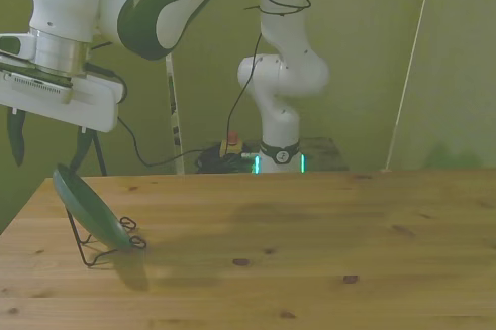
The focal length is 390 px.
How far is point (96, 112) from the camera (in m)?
0.611
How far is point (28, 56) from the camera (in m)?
0.557
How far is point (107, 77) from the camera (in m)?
0.604
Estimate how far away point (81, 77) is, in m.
0.590
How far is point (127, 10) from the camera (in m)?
0.549
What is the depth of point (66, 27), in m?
0.544
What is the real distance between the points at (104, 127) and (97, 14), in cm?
16.7
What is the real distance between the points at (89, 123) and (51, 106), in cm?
6.2
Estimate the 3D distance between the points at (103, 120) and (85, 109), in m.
0.031
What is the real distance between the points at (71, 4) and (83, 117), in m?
0.159
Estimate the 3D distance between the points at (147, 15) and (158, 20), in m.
0.015
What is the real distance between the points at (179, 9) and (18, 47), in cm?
23.6
